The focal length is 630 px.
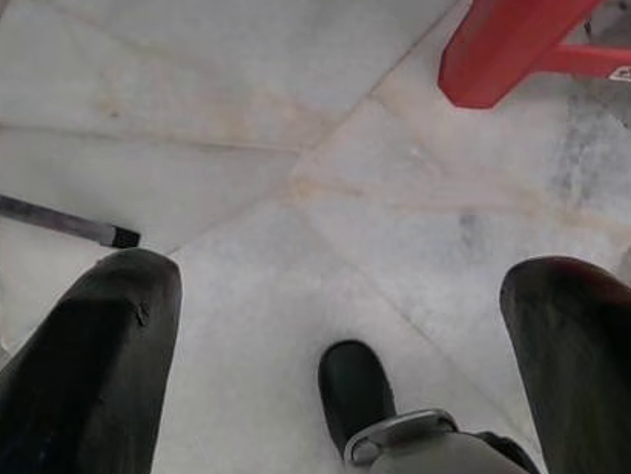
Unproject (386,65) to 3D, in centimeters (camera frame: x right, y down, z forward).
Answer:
(7.7, -18.6, 67.7)

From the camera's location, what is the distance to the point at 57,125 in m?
0.67

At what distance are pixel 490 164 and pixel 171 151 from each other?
0.34m

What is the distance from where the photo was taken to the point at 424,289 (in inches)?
25.76

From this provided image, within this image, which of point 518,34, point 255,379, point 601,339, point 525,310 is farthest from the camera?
point 255,379

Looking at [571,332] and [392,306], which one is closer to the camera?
[571,332]

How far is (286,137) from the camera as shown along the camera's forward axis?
0.67m

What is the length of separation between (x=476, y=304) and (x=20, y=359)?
0.62 meters

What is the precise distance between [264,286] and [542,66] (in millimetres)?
342

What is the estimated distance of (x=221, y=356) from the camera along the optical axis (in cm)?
64.7

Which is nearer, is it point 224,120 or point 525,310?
point 525,310

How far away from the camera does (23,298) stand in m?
0.65

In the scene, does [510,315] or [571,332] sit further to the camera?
[510,315]

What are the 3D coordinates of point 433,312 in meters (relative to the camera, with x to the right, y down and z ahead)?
(0.123, 0.079, 0.652)

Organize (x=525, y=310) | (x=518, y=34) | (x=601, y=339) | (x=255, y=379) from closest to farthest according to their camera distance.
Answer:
(x=601, y=339), (x=525, y=310), (x=518, y=34), (x=255, y=379)

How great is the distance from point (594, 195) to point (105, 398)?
684mm

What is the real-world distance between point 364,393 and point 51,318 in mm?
552

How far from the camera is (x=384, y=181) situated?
66.6cm

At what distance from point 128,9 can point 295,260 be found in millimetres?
336

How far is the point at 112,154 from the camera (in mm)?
669

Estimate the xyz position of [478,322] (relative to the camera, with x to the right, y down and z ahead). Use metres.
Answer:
(0.169, 0.090, 0.651)

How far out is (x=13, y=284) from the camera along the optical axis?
65.2 centimetres

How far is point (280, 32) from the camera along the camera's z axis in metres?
0.68
